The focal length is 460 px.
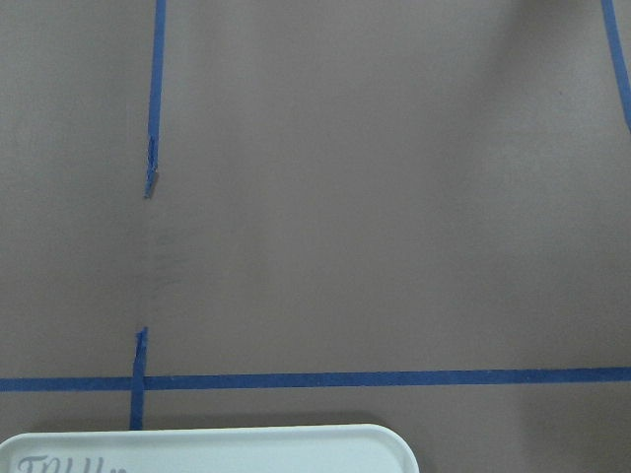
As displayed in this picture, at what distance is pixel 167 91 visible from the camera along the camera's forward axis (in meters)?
0.402

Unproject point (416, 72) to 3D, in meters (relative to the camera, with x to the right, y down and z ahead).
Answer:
(0.086, -0.143, 0.392)

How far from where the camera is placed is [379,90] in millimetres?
390

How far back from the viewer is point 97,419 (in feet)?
1.113

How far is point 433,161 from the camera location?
373 millimetres

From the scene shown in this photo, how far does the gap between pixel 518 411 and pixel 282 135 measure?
27.7 cm

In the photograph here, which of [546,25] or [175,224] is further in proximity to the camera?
[546,25]

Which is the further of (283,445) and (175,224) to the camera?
(175,224)

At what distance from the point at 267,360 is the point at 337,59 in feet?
0.851

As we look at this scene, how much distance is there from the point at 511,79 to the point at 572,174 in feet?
0.312

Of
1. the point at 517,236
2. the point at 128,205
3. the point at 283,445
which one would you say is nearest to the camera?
the point at 283,445

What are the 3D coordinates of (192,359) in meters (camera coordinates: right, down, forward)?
(-0.093, 0.091, 0.346)

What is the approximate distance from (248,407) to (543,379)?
0.214 m

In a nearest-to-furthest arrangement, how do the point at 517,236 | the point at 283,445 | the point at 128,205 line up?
1. the point at 283,445
2. the point at 517,236
3. the point at 128,205

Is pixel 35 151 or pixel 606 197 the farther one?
pixel 35 151

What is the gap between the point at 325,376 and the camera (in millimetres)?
338

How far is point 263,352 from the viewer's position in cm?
34.4

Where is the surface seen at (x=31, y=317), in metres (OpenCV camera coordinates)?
(-0.224, 0.062, 0.360)

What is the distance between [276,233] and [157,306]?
10.9 centimetres

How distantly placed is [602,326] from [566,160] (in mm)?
132

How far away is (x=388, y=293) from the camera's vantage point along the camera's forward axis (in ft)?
1.147

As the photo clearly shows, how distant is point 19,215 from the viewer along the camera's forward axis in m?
0.382

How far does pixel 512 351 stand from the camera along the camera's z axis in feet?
1.098
